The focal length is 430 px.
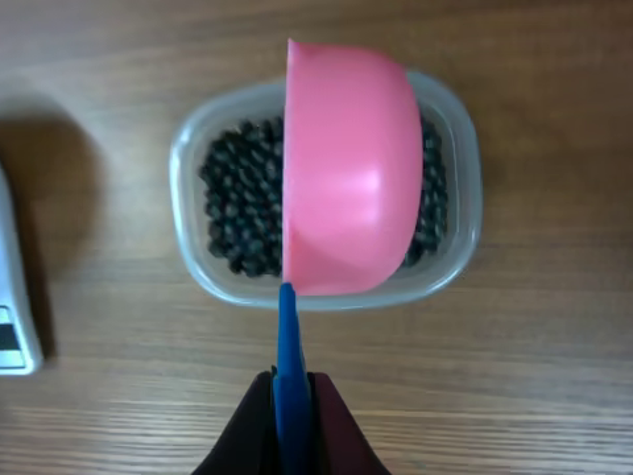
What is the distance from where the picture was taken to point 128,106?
1.008 feet

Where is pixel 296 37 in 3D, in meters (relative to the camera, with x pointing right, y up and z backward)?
(-0.014, 0.133, -0.283)

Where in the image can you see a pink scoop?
[352,164]

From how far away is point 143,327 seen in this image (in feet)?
1.085

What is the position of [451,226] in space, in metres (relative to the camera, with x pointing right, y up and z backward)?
(0.070, 0.006, -0.226)

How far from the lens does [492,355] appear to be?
11.49 inches

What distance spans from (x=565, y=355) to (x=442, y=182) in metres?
0.150

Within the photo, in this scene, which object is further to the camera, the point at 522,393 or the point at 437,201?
the point at 522,393

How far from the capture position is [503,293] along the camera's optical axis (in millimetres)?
285

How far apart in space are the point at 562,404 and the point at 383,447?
4.89 inches

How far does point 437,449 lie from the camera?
307mm

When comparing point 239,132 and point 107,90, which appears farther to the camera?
point 107,90

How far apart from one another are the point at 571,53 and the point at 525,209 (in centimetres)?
9.5

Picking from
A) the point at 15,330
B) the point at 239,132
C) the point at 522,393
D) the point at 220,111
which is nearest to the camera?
the point at 220,111

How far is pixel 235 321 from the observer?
317mm

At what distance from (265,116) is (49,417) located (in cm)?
32.5

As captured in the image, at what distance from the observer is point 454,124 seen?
0.689 ft

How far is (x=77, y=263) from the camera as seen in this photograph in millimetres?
332
